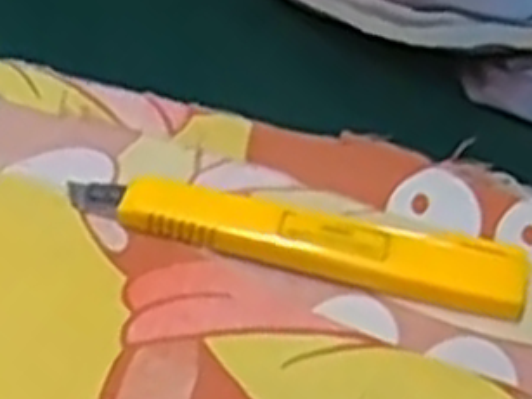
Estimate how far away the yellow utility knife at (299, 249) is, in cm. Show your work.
Edge pixels: (66, 188), (529, 287)
Real span across the line of sight: about 13.2 cm
Span in pixels = sqrt((529 - 66)^2 + (287 - 188)^2) = 473 px
Focal length: about 1190 px
Distance from the camera = focal length * real span / span in pixels = 1190 * 13.2 / 473 = 33.2 cm
